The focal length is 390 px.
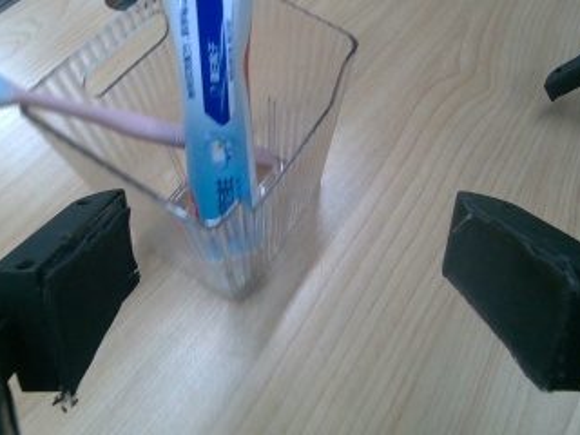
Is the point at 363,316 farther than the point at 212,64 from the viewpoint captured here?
Yes

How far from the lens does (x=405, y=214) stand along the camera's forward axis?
0.251 m

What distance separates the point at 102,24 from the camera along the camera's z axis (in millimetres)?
335

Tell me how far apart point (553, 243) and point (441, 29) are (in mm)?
315

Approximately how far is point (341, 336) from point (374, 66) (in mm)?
212

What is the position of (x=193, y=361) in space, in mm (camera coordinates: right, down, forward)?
(-52, 77, 205)

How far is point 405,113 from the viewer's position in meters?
0.292

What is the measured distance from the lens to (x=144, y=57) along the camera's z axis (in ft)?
0.605

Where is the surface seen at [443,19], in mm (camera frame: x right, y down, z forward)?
(130, -170, 344)

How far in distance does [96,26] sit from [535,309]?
0.383 metres

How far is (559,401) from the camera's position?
0.203 meters

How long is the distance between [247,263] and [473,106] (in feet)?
0.707

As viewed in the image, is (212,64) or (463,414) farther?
(463,414)

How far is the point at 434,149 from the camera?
0.276 m

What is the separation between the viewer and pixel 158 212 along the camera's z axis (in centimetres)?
14.2

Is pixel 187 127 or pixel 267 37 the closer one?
pixel 187 127

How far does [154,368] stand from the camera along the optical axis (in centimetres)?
20.3

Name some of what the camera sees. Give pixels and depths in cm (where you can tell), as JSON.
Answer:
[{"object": "pink toothbrush", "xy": [75, 109], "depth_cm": 14.2}, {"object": "clear plastic cup", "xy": [292, 153]}]
